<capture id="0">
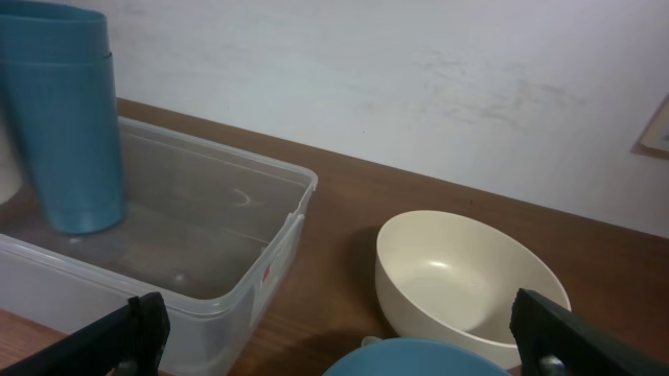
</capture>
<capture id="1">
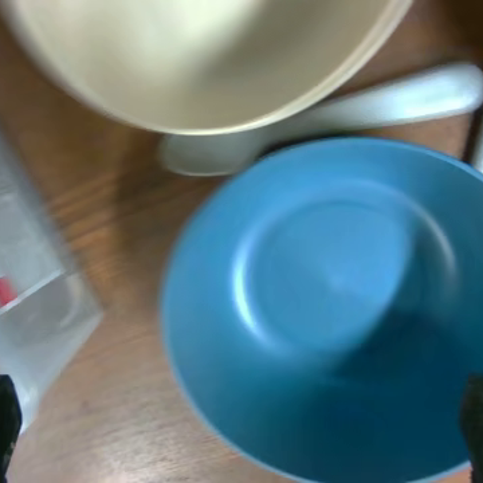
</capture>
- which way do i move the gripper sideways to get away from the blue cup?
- left
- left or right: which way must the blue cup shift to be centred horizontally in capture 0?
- right
